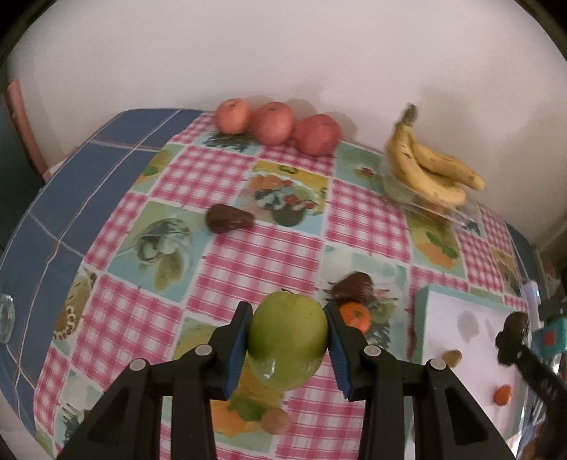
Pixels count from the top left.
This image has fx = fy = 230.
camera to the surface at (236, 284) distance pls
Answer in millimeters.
The depth of the surface at (236, 284) is 227 mm.
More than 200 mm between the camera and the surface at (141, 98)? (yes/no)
Yes.
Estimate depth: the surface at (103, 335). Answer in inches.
The surface at (103, 335) lies at roughly 6.5 in from the camera.
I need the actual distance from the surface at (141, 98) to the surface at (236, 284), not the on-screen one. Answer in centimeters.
The surface at (236, 284) lies at a distance from the surface at (141, 98) of about 54.7 cm.
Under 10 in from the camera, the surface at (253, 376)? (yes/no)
Yes.
